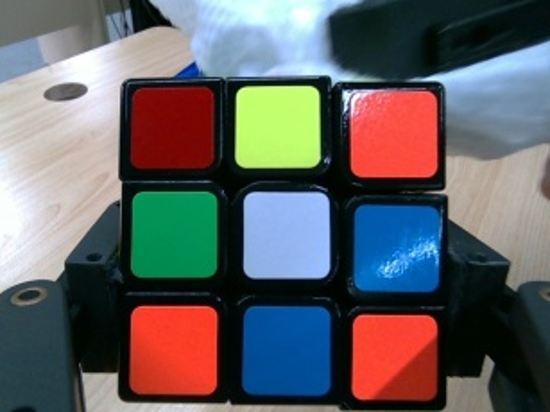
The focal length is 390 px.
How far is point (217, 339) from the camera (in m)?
0.074
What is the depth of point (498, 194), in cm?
31.4
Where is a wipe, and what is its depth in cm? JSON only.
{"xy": [531, 85], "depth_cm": 8.4}
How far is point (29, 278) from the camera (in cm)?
24.8
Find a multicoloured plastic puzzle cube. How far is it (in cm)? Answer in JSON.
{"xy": [282, 300], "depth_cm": 7.4}
